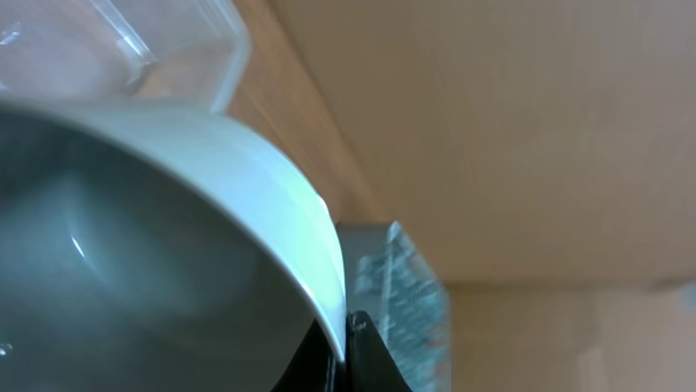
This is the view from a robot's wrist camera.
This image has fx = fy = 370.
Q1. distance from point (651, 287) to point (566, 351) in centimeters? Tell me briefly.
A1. 29.3 centimetres

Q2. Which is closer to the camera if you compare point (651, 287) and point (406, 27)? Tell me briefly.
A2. point (406, 27)

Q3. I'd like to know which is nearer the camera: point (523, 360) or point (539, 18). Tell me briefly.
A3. Closer: point (539, 18)

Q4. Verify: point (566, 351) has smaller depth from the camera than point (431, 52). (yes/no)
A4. No.

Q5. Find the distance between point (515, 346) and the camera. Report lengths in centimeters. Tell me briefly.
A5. Around 111.5 centimetres.

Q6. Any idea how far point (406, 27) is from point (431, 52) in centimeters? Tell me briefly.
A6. That's roughly 5.7 centimetres.

